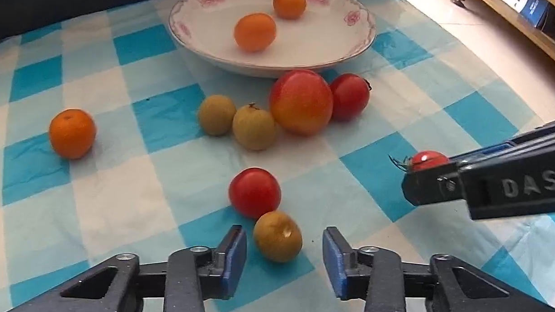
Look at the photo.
[request] If a sensor reports each object's distance from the lens in meters, which reading would be lower, the brown longan or the smaller tomato at column 350, row 97? Format: JSON
[reply] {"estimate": "the brown longan"}
[request] If a level laser beam moves downward across the image from its top, which of the big tomato at column 301, row 101 or the brown longan does it cross first? Format: JSON
[reply] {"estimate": "the big tomato"}
